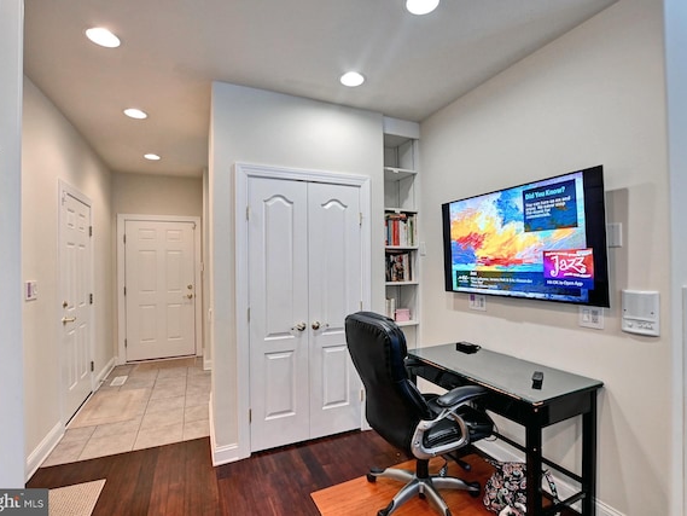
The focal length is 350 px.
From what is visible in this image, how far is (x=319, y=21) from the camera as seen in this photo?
6.17ft

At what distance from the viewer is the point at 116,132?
3512 millimetres

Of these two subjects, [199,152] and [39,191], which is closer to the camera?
[39,191]

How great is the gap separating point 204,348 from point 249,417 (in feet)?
8.26

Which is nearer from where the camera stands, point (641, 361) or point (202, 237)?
point (641, 361)

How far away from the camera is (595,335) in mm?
1831

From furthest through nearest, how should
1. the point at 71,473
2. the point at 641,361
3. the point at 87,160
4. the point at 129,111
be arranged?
the point at 87,160
the point at 129,111
the point at 71,473
the point at 641,361

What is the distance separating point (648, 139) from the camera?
1.62 m

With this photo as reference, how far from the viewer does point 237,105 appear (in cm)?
256

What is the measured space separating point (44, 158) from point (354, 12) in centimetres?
253

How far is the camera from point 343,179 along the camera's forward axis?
9.35ft

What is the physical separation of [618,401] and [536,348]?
1.61 feet

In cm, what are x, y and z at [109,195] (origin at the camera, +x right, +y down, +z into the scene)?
(-314, -84, 480)

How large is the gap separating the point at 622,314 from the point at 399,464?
165cm

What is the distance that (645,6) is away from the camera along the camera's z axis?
162 cm

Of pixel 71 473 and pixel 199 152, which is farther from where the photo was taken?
pixel 199 152

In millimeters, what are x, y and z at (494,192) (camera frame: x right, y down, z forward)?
(994, -428, 2294)

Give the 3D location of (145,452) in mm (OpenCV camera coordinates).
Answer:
(-1451, 1428, 2622)

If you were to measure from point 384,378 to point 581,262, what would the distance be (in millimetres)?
1178

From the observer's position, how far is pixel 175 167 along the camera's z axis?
4792 millimetres

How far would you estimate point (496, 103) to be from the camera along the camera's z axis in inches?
96.1

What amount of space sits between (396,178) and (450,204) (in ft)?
3.11

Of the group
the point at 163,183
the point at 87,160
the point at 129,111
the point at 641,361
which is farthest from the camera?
the point at 163,183
